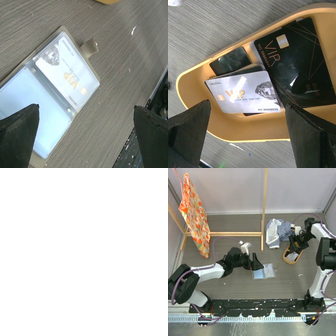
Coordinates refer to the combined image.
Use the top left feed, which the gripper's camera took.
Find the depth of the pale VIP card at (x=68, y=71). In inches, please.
9.1

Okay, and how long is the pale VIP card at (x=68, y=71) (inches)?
3.6

